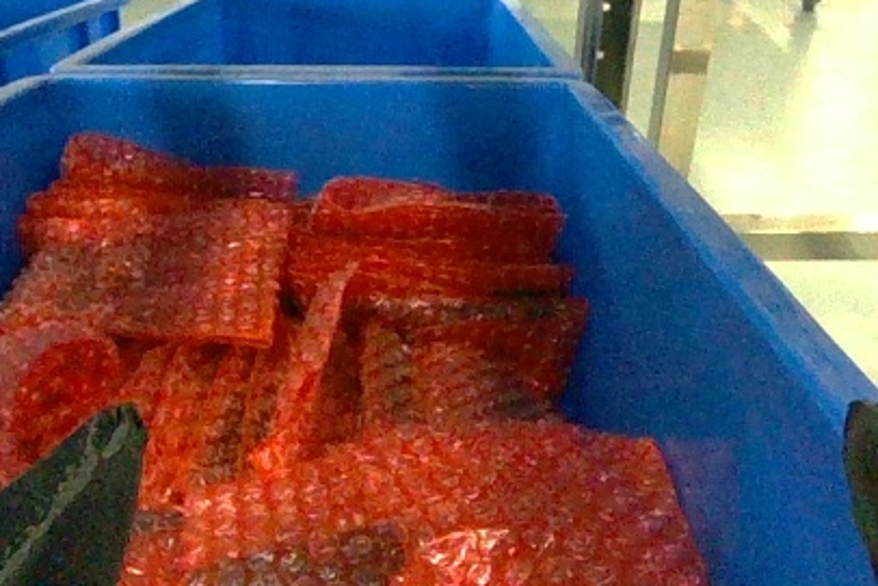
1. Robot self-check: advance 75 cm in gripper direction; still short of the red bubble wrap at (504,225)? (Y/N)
N
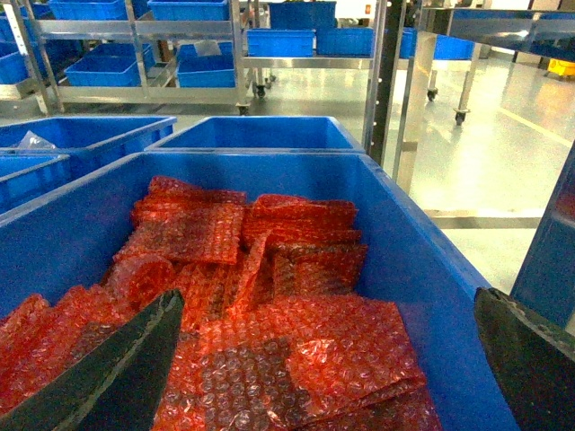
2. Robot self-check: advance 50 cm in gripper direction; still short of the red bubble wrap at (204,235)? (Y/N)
N
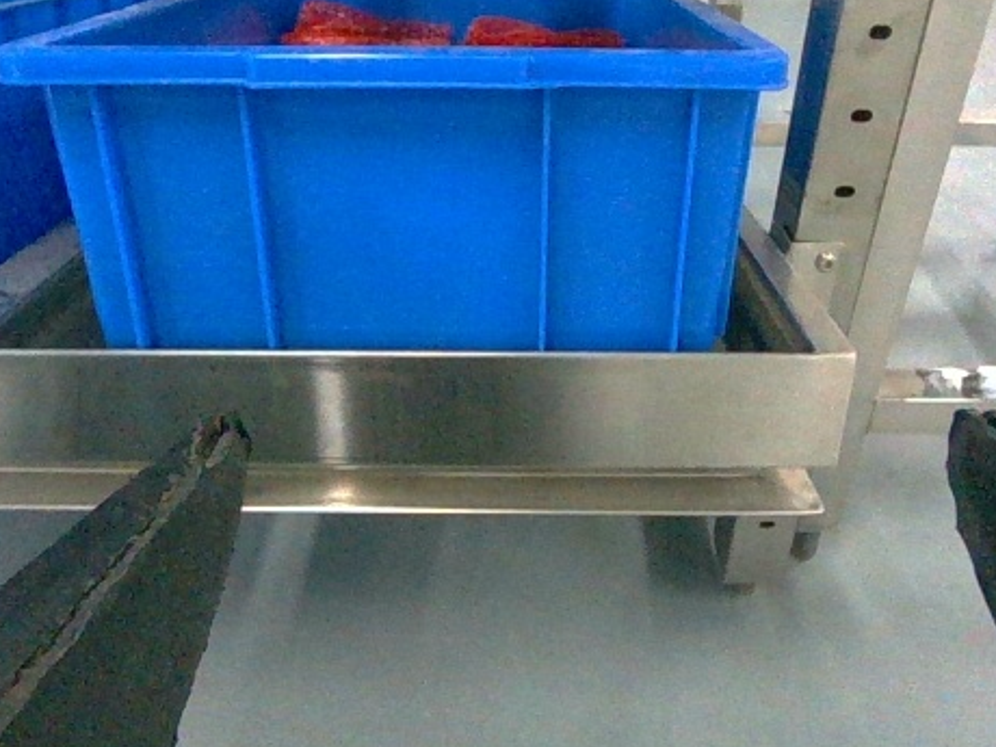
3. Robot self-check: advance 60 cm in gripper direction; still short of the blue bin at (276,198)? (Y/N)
N
